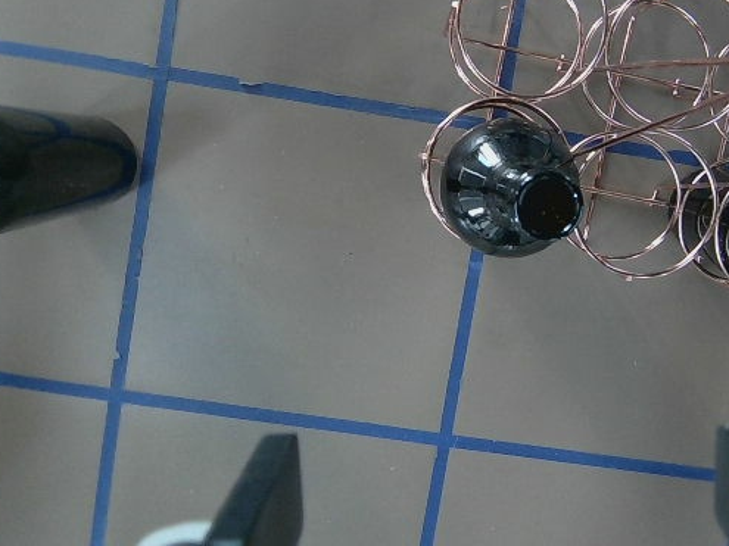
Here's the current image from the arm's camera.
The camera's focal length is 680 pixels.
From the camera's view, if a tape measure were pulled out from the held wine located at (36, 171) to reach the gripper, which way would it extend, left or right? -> right
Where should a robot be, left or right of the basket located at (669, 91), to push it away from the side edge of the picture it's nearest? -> right
